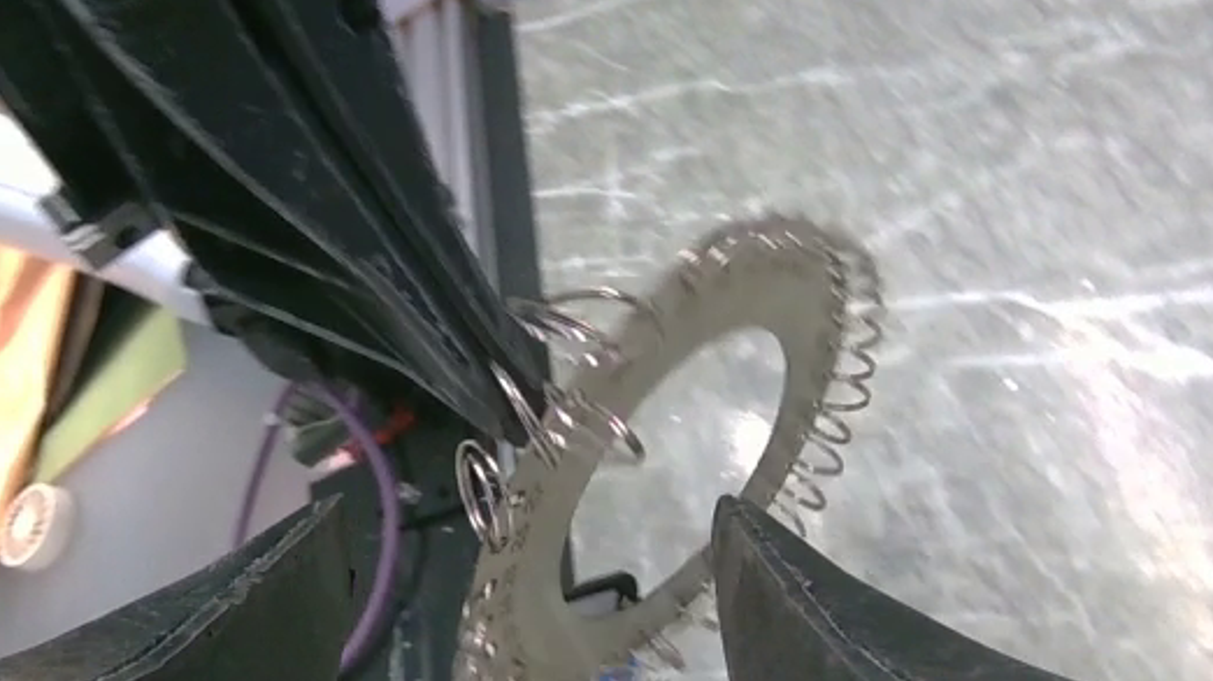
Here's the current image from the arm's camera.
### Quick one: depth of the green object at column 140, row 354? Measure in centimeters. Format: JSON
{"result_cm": 68.6}

